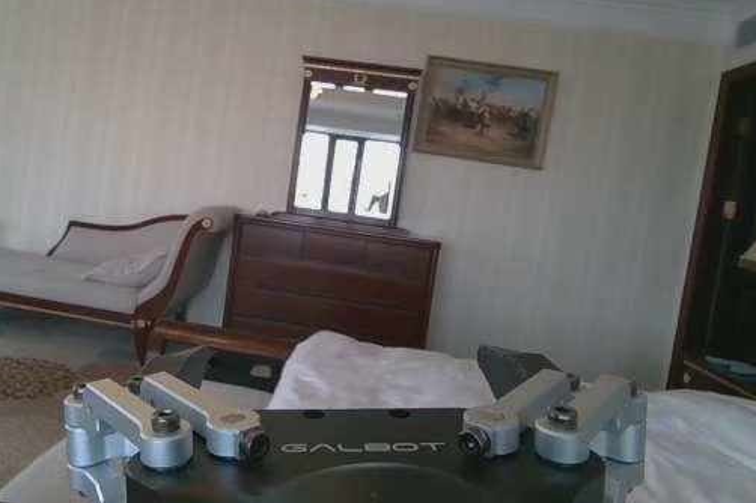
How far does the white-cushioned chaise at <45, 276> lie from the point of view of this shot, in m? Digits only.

3.154

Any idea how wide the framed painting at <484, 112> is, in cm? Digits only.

78.8

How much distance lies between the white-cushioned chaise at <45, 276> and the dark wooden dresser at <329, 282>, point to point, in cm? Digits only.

151.1

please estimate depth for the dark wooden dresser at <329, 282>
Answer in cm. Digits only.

324.3

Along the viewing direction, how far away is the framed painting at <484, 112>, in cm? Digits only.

356.9

